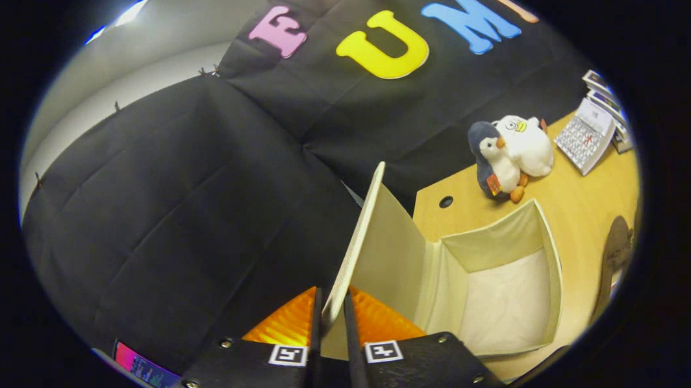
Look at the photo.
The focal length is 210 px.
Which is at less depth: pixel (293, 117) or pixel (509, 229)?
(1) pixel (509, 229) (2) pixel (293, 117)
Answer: 1
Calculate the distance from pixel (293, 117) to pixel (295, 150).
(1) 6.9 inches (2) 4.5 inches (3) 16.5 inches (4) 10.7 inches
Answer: 1
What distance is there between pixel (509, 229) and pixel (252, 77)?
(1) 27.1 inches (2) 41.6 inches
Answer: 2
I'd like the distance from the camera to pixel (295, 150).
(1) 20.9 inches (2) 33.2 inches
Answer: 2
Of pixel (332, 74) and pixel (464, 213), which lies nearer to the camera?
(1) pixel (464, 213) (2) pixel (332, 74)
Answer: 1
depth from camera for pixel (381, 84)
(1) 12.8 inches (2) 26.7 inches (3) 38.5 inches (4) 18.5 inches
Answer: 2
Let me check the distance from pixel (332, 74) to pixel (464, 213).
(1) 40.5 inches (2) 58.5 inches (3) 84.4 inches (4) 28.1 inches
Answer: 4
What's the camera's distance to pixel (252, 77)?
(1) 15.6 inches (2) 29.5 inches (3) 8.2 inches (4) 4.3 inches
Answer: 2
